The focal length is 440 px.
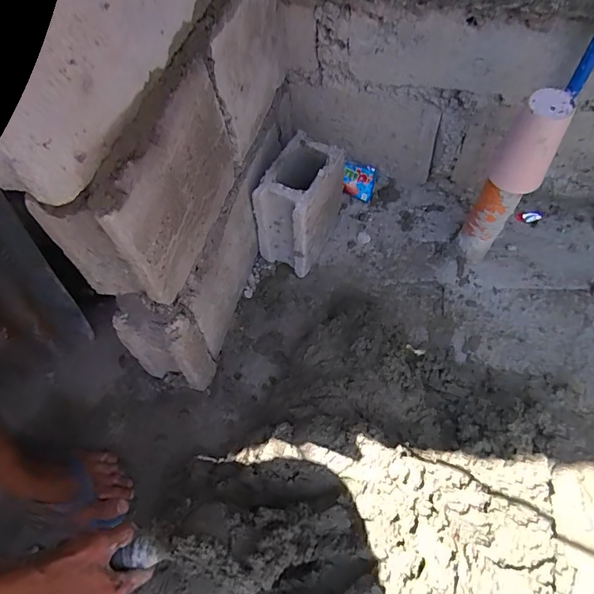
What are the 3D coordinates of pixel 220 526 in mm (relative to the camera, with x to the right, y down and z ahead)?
(-90, 271, 520)

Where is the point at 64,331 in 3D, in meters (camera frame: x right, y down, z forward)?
(-0.397, 0.059, 0.752)

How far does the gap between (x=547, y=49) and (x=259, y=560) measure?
806 millimetres

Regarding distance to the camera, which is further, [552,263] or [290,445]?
[552,263]

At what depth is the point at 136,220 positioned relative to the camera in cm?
42.9

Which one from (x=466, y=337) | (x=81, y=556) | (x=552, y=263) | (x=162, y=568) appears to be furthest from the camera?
(x=552, y=263)

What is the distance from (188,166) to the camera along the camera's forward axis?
1.657ft

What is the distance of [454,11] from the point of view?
66.5 cm

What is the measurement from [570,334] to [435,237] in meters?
0.292

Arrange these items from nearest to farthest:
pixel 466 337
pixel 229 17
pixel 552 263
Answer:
pixel 229 17
pixel 466 337
pixel 552 263

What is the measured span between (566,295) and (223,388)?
641mm

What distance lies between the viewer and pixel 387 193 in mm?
940

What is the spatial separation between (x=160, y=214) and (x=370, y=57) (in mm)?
504

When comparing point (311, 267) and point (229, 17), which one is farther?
point (311, 267)

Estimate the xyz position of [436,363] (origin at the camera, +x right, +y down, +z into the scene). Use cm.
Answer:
(22.3, 10.7, 70.8)

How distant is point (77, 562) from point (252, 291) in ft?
1.636

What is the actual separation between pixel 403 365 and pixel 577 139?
1.679ft

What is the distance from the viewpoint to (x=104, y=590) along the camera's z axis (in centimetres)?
45.6

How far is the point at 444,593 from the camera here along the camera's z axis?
1.610 ft

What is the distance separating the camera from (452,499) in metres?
0.554

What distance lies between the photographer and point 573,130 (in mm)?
757

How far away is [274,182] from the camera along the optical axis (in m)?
0.709

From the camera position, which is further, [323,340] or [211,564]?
[323,340]
